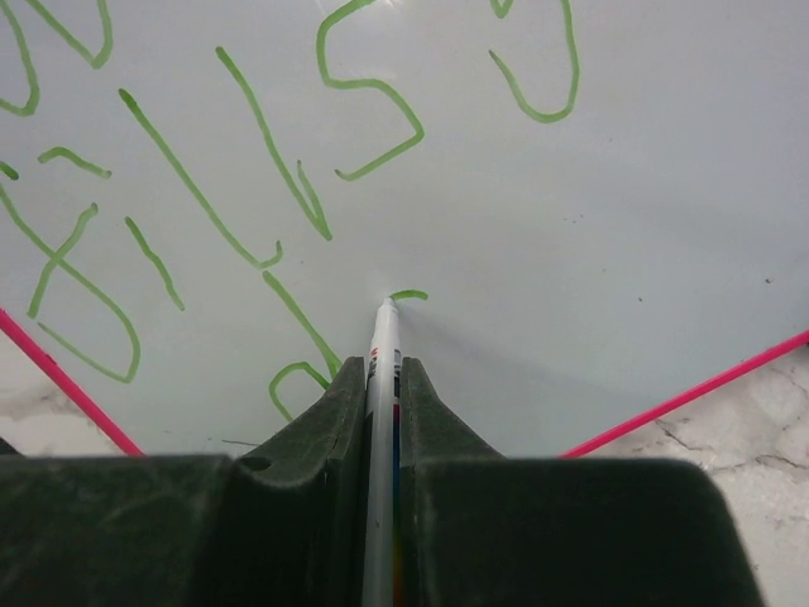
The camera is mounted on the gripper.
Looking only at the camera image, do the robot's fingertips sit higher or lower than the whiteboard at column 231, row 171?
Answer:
lower
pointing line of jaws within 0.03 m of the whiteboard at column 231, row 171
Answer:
no
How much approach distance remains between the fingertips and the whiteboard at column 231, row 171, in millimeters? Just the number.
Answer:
63
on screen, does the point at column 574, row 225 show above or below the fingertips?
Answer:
above
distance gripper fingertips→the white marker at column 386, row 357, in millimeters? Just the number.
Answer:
5
